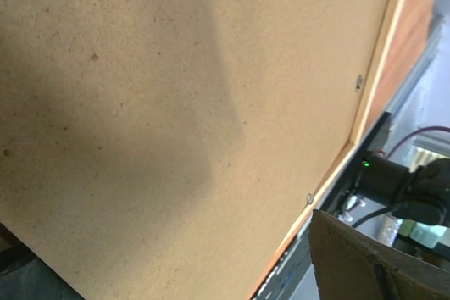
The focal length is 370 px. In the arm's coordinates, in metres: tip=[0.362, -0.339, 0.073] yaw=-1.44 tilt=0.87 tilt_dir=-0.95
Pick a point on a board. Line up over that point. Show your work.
Board: at (143, 144)
Where the gripper would land: (173, 199)
Error right in the image ≈ -0.016 m
Error up in the image ≈ 0.032 m
Image right, in the arm's axes = (cos(yaw), sin(yaw)) = (cos(-1.44), sin(-1.44)) = (0.130, -0.991)
Image up, in the arm's axes = (-sin(yaw), cos(yaw)) = (0.991, 0.130)
Move = error right × image right + error up × image up = -0.016 × (0.130, -0.991) + 0.032 × (0.991, 0.130) = (0.030, 0.020) m
Target = tip + move = (0.362, -0.339) + (0.030, 0.020) = (0.392, -0.319) m
Distance to move = √(0.030² + 0.020²) = 0.036 m
Already lined up (within 0.02 m)? 0.036 ≥ 0.02, so no
